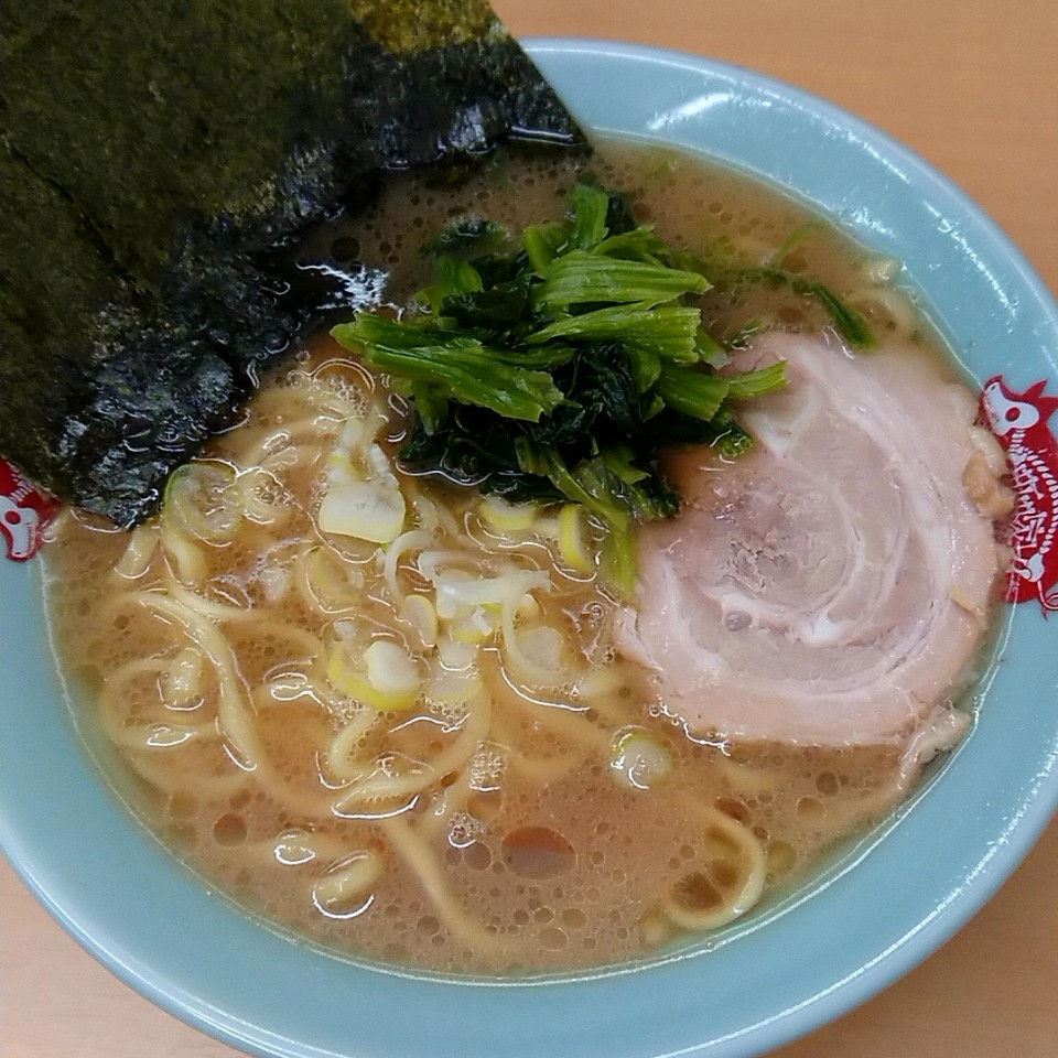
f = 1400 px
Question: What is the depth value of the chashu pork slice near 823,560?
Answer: 0.263m.

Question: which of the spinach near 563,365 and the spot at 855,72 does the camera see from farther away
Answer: The spot at 855,72.

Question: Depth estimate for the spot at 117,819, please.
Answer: 0.246m.

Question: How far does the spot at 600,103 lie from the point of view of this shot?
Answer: 0.286m.

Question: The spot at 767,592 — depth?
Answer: 0.264m.

